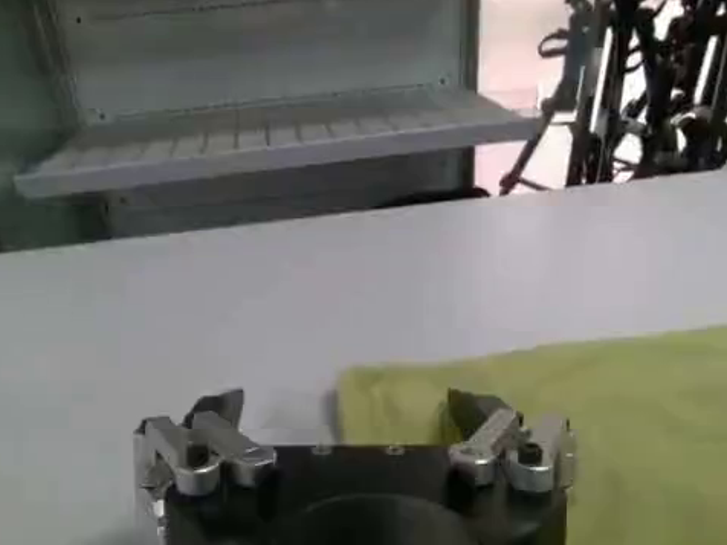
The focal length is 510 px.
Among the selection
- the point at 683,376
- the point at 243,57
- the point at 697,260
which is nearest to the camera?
the point at 683,376

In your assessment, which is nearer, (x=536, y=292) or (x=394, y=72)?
(x=536, y=292)

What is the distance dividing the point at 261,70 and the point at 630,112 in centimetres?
78.2

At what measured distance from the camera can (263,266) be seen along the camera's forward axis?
344mm

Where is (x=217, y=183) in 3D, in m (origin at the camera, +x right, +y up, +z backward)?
(-0.346, 0.209, -1.168)

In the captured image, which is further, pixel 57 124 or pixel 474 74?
pixel 474 74

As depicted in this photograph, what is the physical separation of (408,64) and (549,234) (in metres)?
0.929

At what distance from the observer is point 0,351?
0.265 metres

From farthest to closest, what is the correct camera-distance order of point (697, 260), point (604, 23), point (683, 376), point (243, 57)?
point (243, 57)
point (604, 23)
point (697, 260)
point (683, 376)

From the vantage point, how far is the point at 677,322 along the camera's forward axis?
0.276m

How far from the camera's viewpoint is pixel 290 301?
0.996ft

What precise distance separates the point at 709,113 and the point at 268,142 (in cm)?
94.5

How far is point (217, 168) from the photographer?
0.830 m

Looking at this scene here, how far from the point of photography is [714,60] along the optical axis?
1.141 metres

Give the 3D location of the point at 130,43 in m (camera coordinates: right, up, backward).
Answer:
(-0.496, 0.488, -1.031)

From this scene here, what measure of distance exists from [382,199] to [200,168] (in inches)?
22.24

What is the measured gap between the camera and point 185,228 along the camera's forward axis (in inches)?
47.30

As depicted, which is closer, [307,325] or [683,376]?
[683,376]

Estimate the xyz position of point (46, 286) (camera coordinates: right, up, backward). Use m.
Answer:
(-0.220, -0.009, -0.330)

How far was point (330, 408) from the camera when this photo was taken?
0.226 meters

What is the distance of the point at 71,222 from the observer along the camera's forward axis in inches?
39.61

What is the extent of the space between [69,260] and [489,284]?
30.5 cm

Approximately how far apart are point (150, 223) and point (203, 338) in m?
1.013
